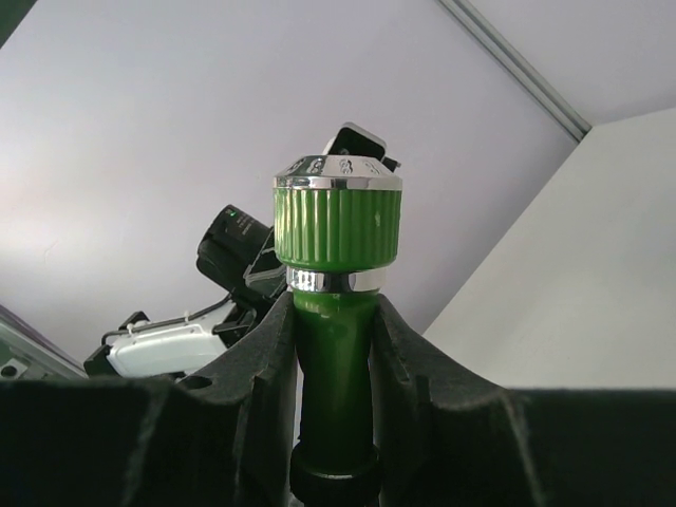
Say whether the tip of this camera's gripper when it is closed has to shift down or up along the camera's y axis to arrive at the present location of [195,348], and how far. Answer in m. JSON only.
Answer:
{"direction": "down", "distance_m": 0.083}

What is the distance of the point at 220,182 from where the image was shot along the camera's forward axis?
791mm

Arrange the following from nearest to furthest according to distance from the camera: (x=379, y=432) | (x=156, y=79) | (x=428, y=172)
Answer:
(x=379, y=432)
(x=156, y=79)
(x=428, y=172)

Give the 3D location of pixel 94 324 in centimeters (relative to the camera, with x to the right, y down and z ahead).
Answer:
(-48.2, 13.9, 79.9)

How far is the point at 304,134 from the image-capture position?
2.639ft

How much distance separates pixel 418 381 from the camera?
0.241ft

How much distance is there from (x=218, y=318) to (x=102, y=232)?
0.48 m

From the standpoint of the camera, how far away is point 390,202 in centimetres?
11.2

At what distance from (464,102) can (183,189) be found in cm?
58.6

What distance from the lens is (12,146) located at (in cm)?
73.6

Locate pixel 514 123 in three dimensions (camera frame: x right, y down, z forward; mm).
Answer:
(363, -273, 859)

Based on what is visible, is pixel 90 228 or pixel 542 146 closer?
pixel 90 228

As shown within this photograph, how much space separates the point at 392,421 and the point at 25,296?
0.92m

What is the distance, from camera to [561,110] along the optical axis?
0.84 m

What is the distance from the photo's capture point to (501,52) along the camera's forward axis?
819 millimetres

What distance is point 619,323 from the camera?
0.46 m

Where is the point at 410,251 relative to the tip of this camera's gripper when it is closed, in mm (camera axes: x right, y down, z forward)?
(147, -20, 719)

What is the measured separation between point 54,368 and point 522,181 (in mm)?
1018

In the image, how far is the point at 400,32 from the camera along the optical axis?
80.4cm

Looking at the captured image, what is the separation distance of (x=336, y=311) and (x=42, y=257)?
86.2 centimetres

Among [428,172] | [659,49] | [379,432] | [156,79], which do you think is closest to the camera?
[379,432]

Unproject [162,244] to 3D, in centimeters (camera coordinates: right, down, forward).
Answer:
(-34.5, -1.7, 79.2)

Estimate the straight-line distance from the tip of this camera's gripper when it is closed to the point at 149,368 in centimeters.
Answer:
40.1

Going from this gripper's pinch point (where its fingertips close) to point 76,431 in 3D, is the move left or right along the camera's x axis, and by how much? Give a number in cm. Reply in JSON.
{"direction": "left", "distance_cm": 1.9}

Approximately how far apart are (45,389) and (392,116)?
33.48 inches

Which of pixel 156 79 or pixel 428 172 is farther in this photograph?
pixel 428 172
